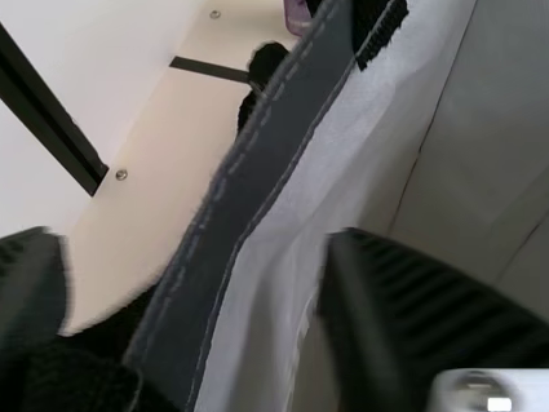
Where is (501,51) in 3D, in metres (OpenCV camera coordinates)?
(0.089, -0.061, 0.204)

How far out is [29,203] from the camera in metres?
0.453

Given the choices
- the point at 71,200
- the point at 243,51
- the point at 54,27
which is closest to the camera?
the point at 54,27

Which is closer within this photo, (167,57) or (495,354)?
(495,354)

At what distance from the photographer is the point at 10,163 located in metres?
0.418

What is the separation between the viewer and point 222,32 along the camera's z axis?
2.062ft

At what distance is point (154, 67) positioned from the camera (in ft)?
1.914

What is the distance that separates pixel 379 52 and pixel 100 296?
42.6cm

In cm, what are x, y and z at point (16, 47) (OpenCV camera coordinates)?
(-20.9, -12.9, 38.7)

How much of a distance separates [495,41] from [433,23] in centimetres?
4.2

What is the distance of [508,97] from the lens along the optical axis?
0.216 m

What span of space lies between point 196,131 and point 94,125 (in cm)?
11.4

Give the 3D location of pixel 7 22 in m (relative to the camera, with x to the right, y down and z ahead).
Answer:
(-0.209, -0.143, 0.372)

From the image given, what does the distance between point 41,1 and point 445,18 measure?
1.144ft

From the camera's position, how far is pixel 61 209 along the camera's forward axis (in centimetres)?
50.0

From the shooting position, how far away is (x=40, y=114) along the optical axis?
17.06 inches

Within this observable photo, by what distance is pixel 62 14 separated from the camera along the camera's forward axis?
1.392 ft

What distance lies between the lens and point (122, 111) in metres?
0.548

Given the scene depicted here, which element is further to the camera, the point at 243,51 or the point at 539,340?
the point at 243,51

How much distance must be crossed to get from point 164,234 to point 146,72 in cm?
19.5

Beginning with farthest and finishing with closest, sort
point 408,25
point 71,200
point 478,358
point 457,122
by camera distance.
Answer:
1. point 71,200
2. point 457,122
3. point 408,25
4. point 478,358

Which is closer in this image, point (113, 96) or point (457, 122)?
point (457, 122)
